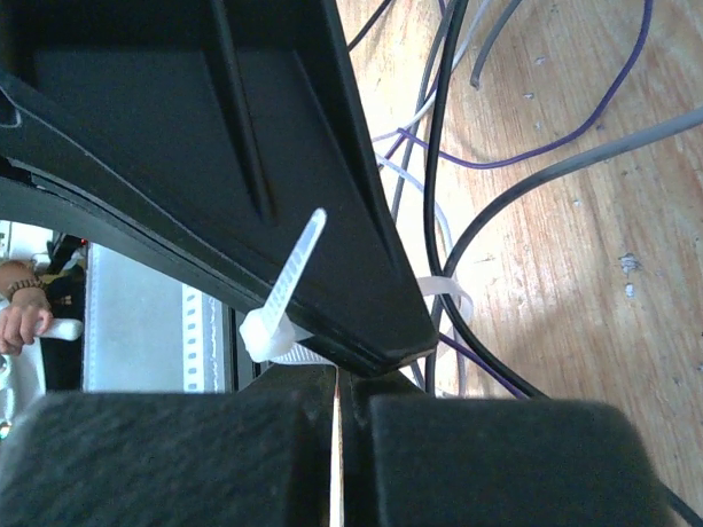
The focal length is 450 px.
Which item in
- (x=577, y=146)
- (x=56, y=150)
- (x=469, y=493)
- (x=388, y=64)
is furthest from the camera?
(x=388, y=64)

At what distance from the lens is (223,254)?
0.245 ft

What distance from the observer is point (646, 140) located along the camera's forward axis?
118mm

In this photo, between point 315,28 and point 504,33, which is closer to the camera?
point 315,28

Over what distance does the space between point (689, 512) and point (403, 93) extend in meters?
0.166

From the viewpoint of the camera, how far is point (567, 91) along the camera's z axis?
137 millimetres

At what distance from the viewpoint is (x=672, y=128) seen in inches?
4.49

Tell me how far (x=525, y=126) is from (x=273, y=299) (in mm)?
112

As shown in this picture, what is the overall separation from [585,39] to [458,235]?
0.235 feet

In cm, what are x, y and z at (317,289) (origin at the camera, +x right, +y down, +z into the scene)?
(-0.6, 0.4, 7.6)

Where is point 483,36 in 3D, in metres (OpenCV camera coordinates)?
(0.048, -0.082, 0.162)

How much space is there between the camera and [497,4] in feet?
0.519

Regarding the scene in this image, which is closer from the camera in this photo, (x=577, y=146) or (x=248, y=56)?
(x=248, y=56)

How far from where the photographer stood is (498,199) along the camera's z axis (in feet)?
0.467

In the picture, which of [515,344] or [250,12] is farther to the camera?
[515,344]

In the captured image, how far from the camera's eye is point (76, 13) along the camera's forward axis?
79mm

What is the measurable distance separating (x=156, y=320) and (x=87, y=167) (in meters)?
0.365

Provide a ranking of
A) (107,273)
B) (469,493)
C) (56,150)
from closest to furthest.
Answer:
(469,493) → (56,150) → (107,273)

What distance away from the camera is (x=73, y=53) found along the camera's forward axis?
82 millimetres

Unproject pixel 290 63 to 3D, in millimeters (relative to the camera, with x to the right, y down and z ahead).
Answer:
(-13, -44, 98)

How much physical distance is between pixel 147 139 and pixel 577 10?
0.132 m

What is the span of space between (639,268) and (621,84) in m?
0.051

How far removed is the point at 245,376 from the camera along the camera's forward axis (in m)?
0.273
